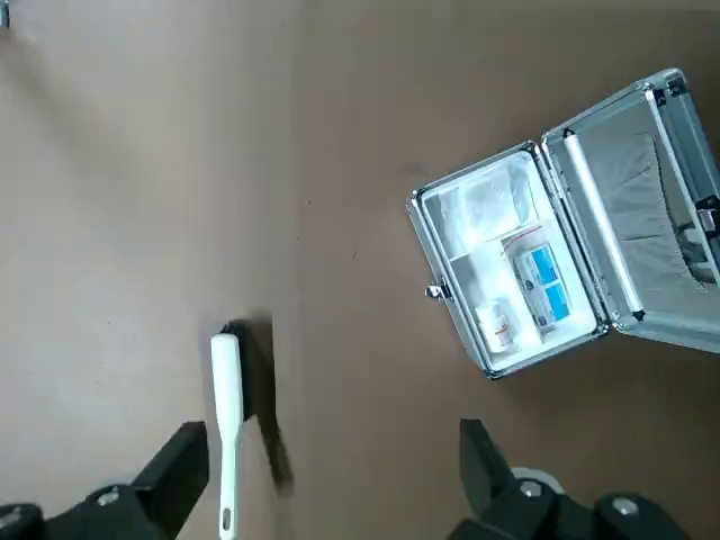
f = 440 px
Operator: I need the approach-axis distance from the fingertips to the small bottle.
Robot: About 37.0 cm.
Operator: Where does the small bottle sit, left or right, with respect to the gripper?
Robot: That's right.
